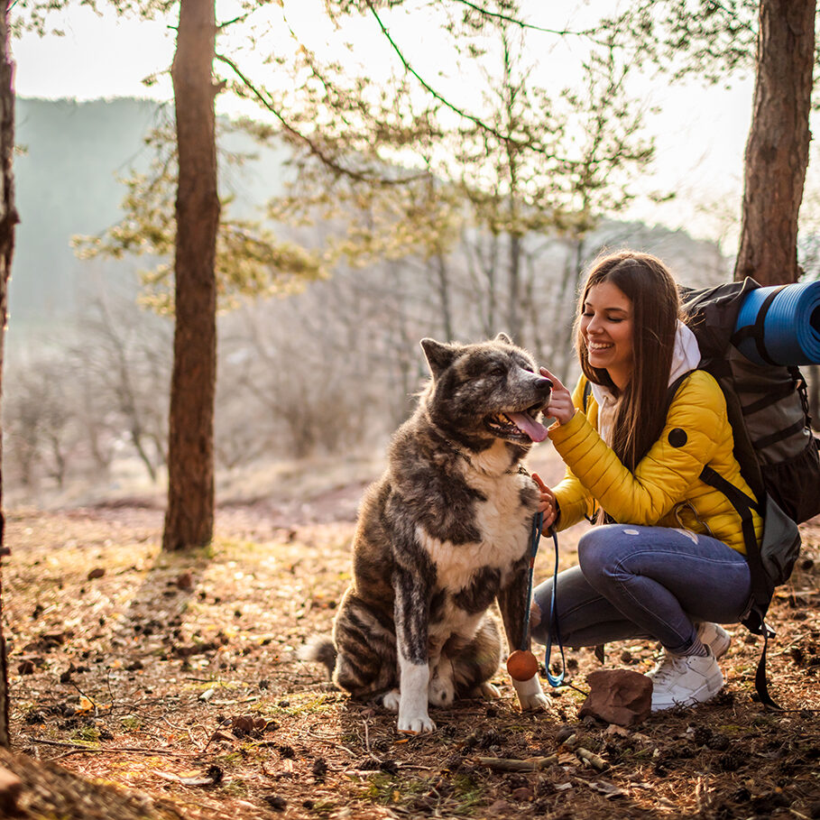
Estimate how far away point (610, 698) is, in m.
3.072
